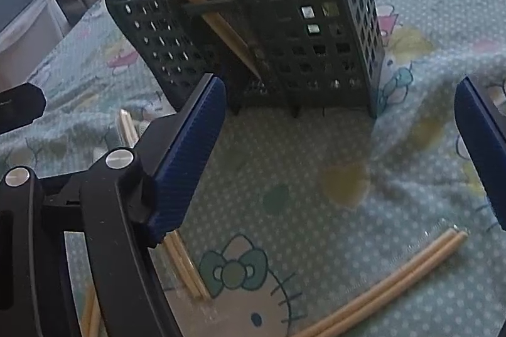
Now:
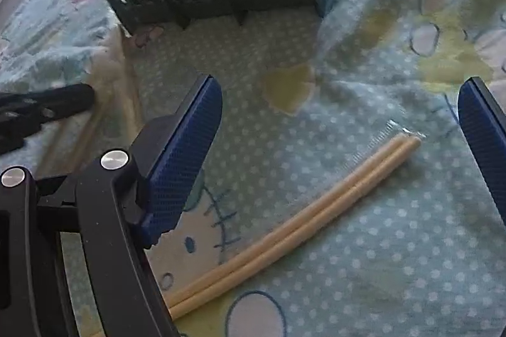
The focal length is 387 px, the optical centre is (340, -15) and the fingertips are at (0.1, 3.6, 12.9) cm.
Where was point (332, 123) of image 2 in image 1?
[388, 218]
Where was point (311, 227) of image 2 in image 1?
[372, 306]
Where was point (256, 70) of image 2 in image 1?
[317, 168]
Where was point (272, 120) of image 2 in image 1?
[333, 214]
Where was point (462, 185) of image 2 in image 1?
[501, 270]
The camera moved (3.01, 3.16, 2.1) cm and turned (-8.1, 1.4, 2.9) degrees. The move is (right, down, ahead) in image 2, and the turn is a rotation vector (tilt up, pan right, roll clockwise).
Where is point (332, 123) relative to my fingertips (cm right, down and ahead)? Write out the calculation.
In image 1: (388, 218)
Lens distortion: too large to triangulate
Estimated depth ≈ 17.0 cm
Right of the camera ≈ -0.3 cm
Down from the camera ≈ 6.4 cm
Offset = (right, down, depth) - fingertips = (-0.3, 6.4, 17.0) - (0.1, 3.6, 12.9) = (-0.4, 2.8, 4.1) cm
Between the fingers? no
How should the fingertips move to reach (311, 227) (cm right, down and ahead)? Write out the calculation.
In image 1: (372, 306)
Lens distortion: too large to triangulate
Estimated depth ≈ 12.9 cm
Right of the camera ≈ -1.1 cm
Down from the camera ≈ 9.5 cm
Offset = (right, down, depth) - fingertips = (-1.1, 9.5, 12.9) - (0.1, 3.6, 12.9) = (-1.2, 5.9, 0.0) cm
Between the fingers? no
